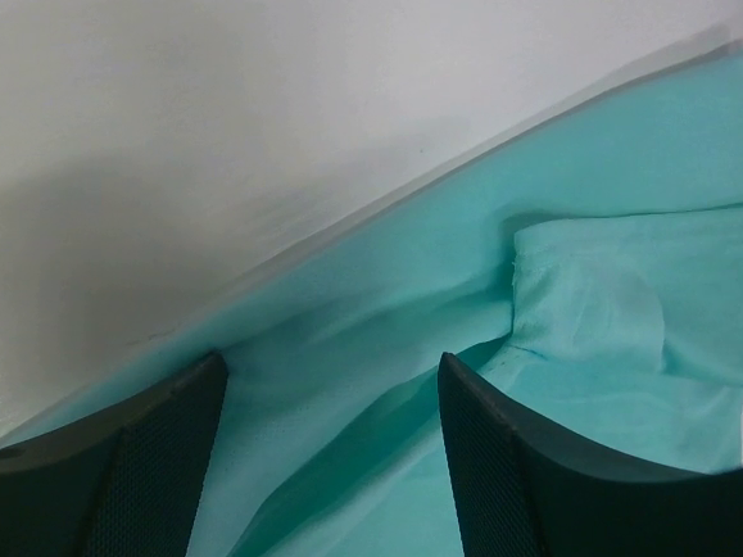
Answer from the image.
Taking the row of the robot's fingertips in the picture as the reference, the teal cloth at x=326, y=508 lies below it.
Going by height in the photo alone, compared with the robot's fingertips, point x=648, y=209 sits higher.
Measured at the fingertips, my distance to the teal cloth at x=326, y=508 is 59 mm.
